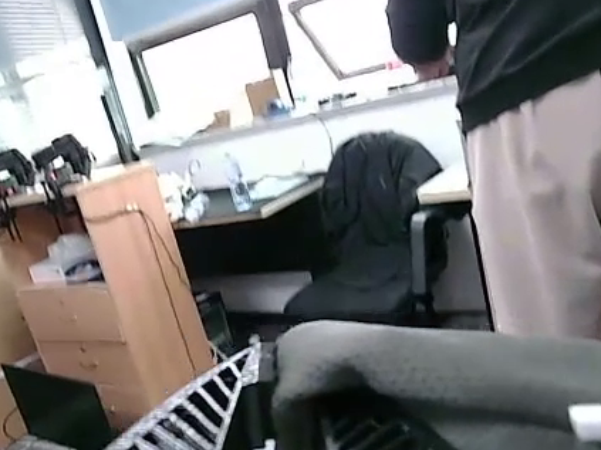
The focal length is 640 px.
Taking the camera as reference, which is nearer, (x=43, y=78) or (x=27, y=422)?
(x=27, y=422)

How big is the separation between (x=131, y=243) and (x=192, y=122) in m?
0.829

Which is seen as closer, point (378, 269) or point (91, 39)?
point (378, 269)

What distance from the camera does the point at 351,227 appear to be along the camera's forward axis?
6.667ft

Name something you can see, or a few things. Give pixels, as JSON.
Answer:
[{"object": "shirt", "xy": [512, 413]}]

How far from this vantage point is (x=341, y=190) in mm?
2019

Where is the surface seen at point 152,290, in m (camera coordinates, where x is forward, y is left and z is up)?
(1.892, 0.434, -0.192)

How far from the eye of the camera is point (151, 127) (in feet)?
8.456

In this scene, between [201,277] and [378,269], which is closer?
[378,269]

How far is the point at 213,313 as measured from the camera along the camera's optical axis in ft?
7.443

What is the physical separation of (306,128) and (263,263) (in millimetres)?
510

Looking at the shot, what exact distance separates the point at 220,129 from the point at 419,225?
113.1 centimetres

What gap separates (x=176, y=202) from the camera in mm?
2136

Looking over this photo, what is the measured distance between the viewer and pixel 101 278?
71.34 inches

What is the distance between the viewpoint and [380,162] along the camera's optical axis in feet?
6.332

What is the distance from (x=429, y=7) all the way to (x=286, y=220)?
1.512m

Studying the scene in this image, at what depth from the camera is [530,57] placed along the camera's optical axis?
68.4cm

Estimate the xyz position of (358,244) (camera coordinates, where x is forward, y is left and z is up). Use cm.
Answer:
(203.3, -18.5, -6.3)
